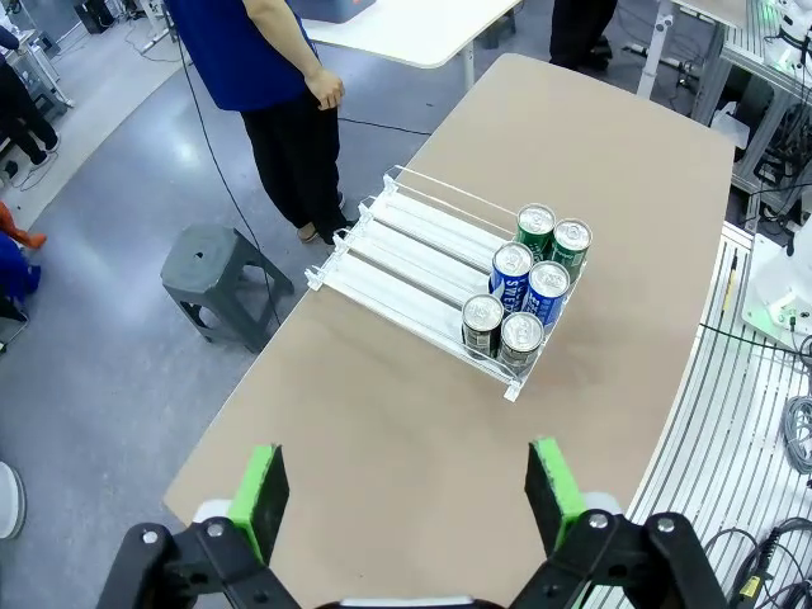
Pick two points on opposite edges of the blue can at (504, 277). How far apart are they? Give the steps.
Physical size ≈ 4.8 cm
Edges: (491, 275), (528, 282)
Size in the image = √((528 - 491)² + (282 - 275)²) = 38 px
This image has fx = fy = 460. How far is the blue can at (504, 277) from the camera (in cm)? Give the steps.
Distance from the camera = focal length × physical size / size in the image = 460 × 4.8 / 38 = 58.1 cm
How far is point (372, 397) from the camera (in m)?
0.659
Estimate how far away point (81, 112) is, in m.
2.815
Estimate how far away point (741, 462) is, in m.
0.642
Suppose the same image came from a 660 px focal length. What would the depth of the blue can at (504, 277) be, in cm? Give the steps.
Distance from the camera = focal length × physical size / size in the image = 660 × 4.8 / 38 = 83.4 cm
